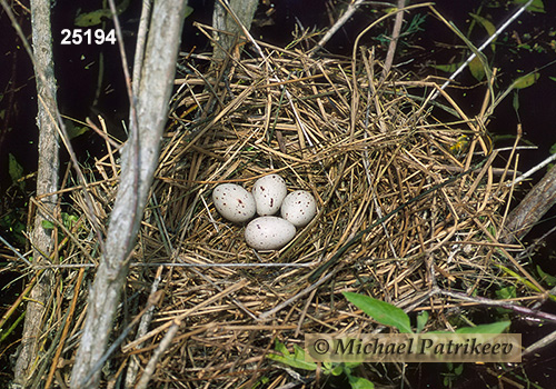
**Question:** What does the egg at (x=269, y=232) measure across? Answer in cm. No need to be exact.
**Answer:** 3

**Question:** Along its longest axis, how long is the green leaf at (x=380, y=311)? Answer in cm. No need to be exact.
**Answer:** 5

**Question:** The green leaf at (x=380, y=311) or the egg at (x=269, y=232), farther from camera?
**Answer:** egg

**Question:** Please, the length of the egg at (x=269, y=232)? Answer in cm. No need to be exact.
**Answer:** 5

